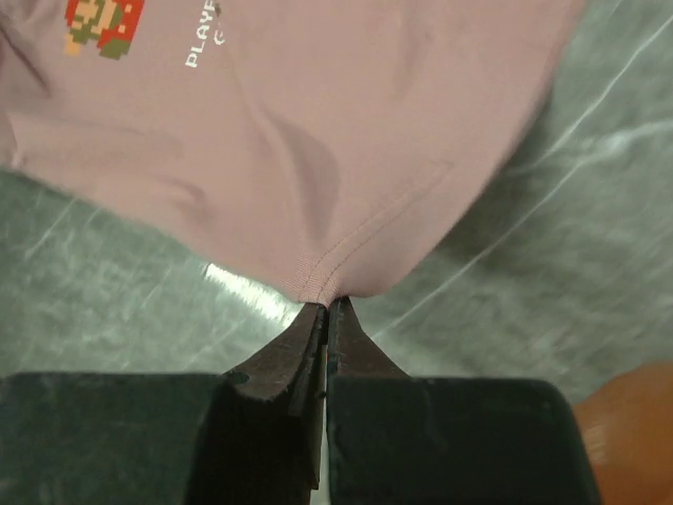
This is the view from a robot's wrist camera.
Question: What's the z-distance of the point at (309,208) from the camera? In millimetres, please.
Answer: I'd say 270 mm.

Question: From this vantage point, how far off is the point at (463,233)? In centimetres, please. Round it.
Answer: It's about 29 cm away.

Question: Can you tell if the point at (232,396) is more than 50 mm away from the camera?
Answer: No.

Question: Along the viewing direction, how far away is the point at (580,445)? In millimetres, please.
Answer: About 32 mm.

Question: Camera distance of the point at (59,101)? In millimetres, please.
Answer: Looks like 395 mm.

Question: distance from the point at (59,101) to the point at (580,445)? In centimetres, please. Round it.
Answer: The distance is about 49 cm.

